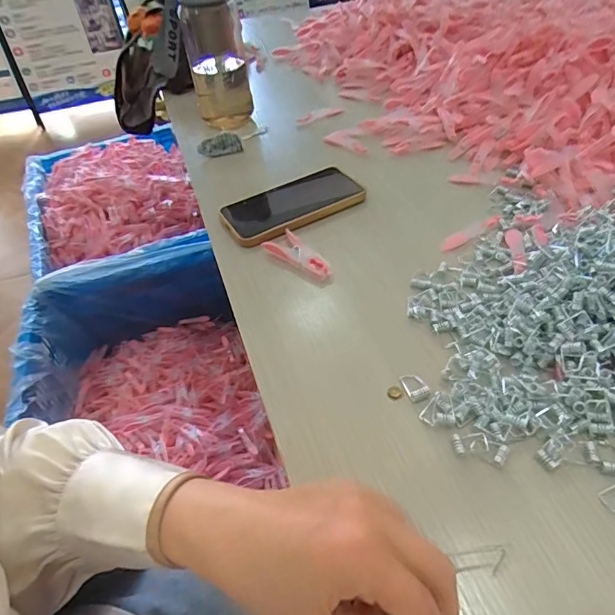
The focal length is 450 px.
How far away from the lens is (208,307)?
111.2cm

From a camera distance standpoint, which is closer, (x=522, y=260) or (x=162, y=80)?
(x=522, y=260)

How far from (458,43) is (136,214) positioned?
809mm

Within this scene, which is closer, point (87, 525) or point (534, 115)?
point (87, 525)

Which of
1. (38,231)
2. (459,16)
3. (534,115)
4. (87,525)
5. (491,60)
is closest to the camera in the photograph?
(87,525)

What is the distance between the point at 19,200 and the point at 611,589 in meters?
2.623

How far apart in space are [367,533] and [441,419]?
0.124 metres

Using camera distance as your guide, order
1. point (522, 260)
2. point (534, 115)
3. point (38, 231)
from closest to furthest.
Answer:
point (522, 260)
point (534, 115)
point (38, 231)

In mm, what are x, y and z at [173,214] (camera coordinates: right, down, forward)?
(-337, -233, 1137)

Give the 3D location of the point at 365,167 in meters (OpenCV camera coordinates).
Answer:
(0.078, -0.189, 0.613)

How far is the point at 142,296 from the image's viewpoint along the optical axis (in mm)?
1030

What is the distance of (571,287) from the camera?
1.158ft

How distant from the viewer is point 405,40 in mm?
739

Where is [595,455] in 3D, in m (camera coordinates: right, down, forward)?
(0.184, 0.095, 0.290)

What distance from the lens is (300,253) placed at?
1.444ft

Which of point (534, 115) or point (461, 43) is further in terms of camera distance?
point (461, 43)

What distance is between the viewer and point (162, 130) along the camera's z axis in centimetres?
142.4

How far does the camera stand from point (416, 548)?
217mm

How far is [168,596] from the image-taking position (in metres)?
0.422

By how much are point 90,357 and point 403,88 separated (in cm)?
87.7

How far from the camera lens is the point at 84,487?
10.87 inches

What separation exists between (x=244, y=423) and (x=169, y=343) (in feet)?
1.012

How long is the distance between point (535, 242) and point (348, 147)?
27.6cm
